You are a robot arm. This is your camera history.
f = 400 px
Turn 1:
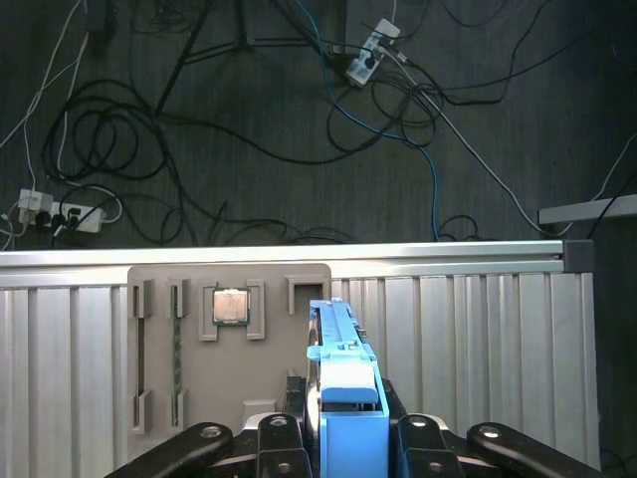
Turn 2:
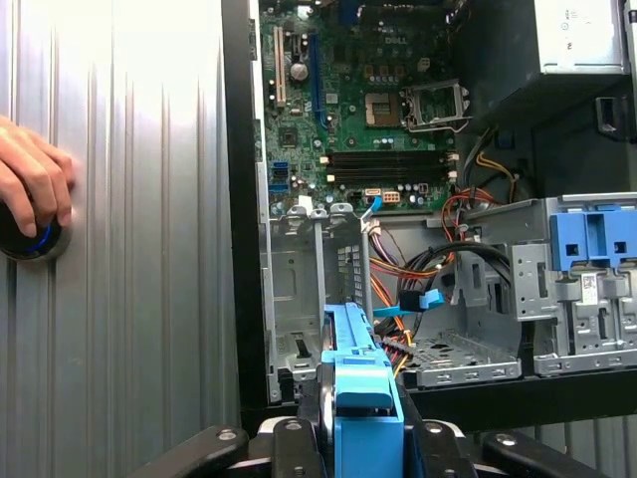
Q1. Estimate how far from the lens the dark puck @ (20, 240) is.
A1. About 0.38 metres

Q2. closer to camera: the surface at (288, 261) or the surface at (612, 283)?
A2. The surface at (612, 283)

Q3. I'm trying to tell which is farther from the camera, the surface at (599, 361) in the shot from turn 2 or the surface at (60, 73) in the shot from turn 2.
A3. The surface at (60, 73) in the shot from turn 2

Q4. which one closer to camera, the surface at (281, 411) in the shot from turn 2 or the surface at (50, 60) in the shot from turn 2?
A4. The surface at (281, 411) in the shot from turn 2

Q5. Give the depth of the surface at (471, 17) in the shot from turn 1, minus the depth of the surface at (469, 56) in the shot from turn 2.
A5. 0.91 metres

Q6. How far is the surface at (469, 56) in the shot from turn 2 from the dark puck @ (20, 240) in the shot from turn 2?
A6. About 0.50 metres

